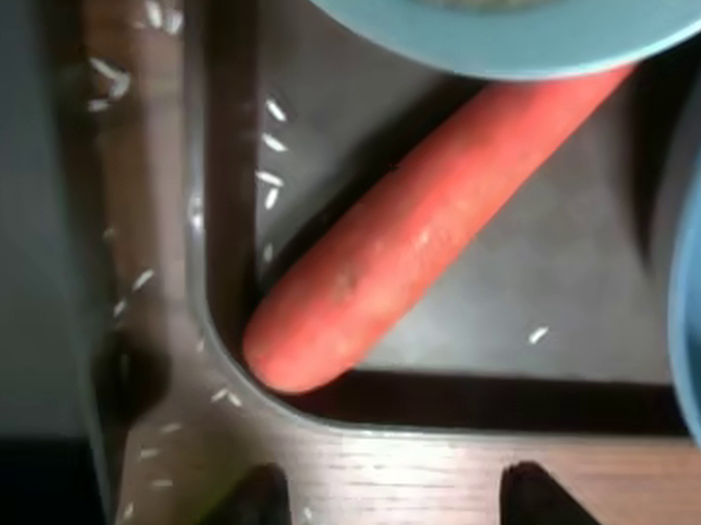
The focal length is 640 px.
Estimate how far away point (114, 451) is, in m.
0.168
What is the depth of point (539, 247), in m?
0.179
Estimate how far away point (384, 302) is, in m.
0.157
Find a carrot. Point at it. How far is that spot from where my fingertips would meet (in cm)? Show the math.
Where the fingertips would meet: pixel (389, 494), depth ≈ 9.5 cm
Carrot: pixel (355, 285), depth ≈ 15.3 cm
Ahead = object depth - fingertip depth = 15.3 - 9.5 = 5.8 cm
Right of the fingertips ≈ -0.9 cm
Down from the fingertips ≈ -3.0 cm
Total distance = sqrt(ahead^2 + right^2 + down^2) = sqrt(5.8^2 + (-0.9)^2 + (-3.0)^2) = 6.6 cm
